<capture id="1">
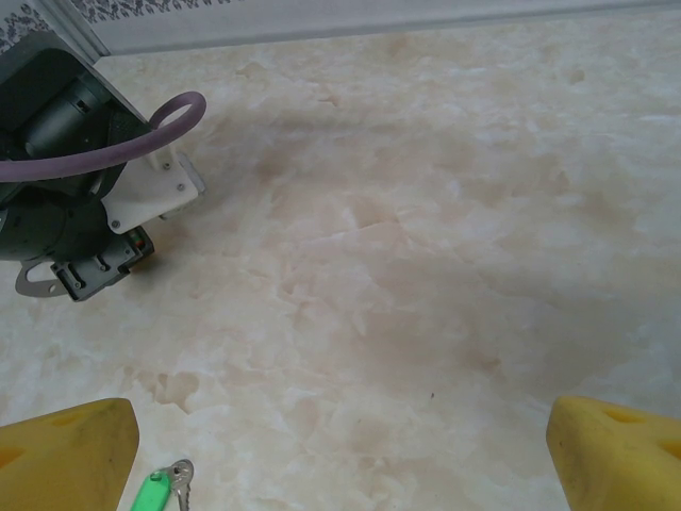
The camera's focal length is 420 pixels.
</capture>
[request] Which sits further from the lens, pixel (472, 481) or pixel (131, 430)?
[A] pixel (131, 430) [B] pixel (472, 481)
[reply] B
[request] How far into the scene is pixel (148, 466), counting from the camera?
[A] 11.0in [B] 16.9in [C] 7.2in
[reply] A
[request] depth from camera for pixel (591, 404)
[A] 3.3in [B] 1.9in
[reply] A
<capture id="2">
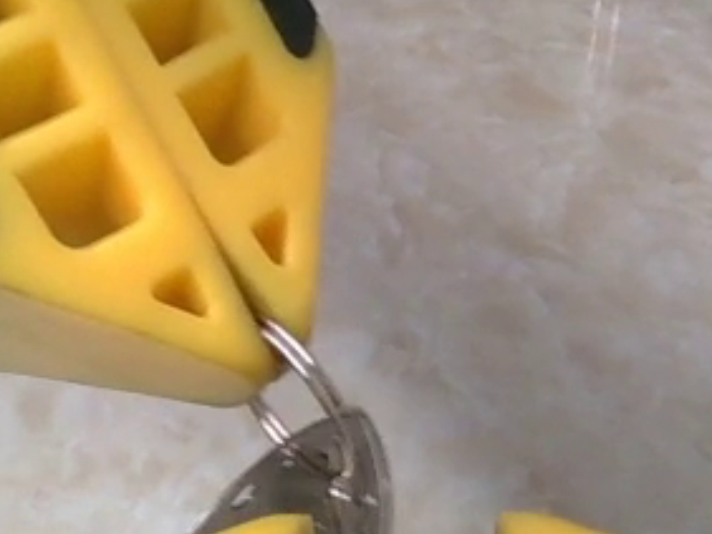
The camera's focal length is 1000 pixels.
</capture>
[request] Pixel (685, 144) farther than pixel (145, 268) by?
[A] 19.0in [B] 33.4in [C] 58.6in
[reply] A
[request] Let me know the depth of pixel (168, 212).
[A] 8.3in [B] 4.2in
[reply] B
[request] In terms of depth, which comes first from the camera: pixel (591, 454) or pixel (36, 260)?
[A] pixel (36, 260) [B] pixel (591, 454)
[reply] A
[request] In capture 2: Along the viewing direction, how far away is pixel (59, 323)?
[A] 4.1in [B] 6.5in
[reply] A
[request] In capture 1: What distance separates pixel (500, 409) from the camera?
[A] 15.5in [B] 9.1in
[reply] B
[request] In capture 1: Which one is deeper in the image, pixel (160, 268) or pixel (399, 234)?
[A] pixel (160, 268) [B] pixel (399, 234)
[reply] A
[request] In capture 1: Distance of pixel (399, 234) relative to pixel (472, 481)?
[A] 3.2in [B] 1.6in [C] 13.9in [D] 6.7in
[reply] D
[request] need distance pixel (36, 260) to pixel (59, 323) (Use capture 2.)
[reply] 0.3in.
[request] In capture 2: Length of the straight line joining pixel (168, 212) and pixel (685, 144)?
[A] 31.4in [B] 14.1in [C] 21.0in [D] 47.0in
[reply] C
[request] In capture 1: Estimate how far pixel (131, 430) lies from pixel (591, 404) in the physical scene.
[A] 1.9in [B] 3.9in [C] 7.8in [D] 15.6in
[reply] B
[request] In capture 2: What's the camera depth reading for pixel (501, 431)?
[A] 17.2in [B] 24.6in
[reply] A
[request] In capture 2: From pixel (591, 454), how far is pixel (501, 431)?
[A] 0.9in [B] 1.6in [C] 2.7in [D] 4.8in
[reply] B
